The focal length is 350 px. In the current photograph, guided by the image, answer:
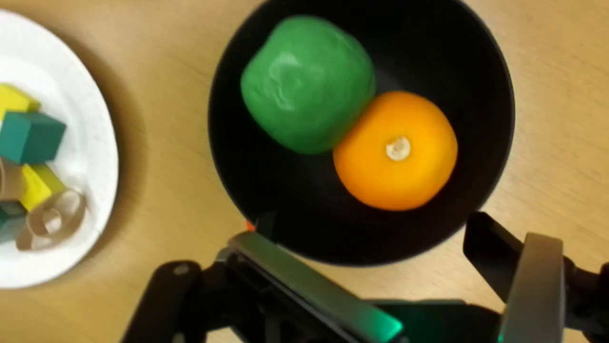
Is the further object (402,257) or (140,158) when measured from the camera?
(140,158)

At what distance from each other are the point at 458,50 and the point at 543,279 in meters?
0.158

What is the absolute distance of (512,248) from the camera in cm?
12.9

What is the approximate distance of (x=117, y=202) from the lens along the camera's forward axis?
302mm

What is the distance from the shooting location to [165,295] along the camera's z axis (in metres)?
0.088

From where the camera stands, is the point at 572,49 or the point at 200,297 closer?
the point at 200,297

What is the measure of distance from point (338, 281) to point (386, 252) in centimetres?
7.9

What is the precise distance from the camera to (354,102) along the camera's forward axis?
0.195m

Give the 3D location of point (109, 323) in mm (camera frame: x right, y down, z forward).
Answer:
(-178, 136, 316)

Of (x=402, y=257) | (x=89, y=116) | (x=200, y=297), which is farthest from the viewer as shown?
(x=89, y=116)

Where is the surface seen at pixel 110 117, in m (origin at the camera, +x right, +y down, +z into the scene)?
(-0.157, -0.045, 0.280)

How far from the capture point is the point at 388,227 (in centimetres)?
23.4

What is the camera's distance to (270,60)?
18.4cm

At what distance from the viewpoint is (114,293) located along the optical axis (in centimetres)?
31.2

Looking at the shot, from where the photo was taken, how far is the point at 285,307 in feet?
0.287

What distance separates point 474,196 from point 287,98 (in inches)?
4.76

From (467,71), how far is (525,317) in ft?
0.560

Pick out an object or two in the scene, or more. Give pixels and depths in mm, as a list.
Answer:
- black bowl (285, 191): 259 mm
